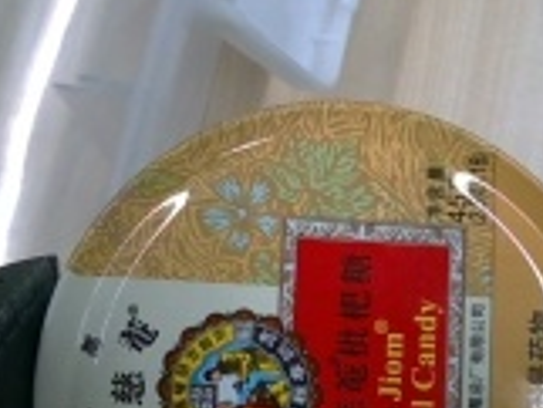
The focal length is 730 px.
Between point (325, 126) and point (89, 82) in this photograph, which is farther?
point (89, 82)

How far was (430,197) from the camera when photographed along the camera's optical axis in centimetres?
8.4

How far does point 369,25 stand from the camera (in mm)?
260

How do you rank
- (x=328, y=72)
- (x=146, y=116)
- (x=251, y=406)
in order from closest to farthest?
(x=251, y=406)
(x=328, y=72)
(x=146, y=116)

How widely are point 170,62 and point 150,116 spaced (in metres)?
0.021

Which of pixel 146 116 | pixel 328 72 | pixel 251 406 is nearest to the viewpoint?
pixel 251 406

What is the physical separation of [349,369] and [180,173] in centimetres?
3.0

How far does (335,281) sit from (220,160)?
0.063 ft

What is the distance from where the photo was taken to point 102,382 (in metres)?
0.081

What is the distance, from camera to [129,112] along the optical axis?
25.0 centimetres

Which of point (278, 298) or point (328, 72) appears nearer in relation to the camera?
point (278, 298)

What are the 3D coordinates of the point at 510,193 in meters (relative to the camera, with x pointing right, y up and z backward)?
(0.027, 0.001, -0.084)

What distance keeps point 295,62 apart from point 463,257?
0.363 ft

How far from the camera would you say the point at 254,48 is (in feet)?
0.579

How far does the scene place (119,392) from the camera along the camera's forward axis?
81mm

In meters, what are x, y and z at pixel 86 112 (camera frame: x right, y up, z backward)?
(-0.063, 0.031, -0.250)

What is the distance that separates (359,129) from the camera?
86 mm

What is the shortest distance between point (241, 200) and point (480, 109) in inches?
7.38

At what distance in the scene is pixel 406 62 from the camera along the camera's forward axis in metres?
0.257

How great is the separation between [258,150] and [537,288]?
3.5 centimetres

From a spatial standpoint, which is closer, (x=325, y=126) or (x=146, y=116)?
(x=325, y=126)

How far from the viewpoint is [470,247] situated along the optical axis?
0.272 ft

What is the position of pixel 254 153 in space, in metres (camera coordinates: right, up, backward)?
(-0.002, 0.006, -0.085)
